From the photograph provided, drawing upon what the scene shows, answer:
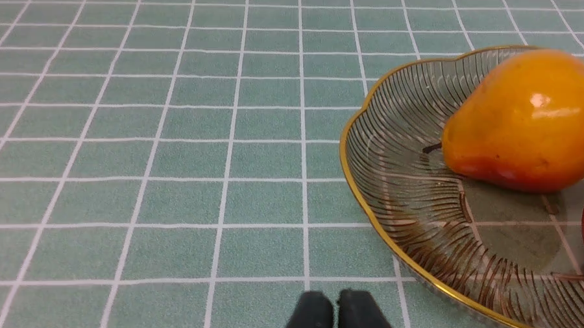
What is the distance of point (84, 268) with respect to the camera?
0.308 metres

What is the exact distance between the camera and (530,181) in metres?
0.319

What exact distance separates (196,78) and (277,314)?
0.224 meters

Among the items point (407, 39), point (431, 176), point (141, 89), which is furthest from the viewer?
point (407, 39)

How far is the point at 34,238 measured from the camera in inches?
12.74

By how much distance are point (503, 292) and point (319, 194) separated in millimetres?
121

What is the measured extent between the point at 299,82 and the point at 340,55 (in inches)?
2.11

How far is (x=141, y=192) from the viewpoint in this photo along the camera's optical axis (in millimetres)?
353

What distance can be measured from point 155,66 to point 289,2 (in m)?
0.156

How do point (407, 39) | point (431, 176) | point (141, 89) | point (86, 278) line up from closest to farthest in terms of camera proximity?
point (86, 278) < point (431, 176) < point (141, 89) < point (407, 39)

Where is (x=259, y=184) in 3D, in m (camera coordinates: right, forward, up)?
(-0.020, 0.360, -0.013)

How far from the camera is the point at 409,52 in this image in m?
0.488

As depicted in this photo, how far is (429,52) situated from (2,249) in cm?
34.6

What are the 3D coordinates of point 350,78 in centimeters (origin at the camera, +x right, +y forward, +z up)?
(4.6, 45.6, 6.7)

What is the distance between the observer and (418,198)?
340mm

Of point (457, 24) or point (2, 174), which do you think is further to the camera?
point (457, 24)

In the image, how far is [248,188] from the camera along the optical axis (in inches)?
14.06

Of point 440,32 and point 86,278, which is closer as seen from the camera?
point 86,278

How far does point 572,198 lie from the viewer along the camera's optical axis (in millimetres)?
344

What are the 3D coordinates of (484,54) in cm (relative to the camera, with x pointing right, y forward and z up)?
(13.1, 39.6, 7.4)

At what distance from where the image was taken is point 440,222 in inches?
12.84

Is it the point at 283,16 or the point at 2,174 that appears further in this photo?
the point at 283,16

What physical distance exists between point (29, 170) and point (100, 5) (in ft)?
0.727
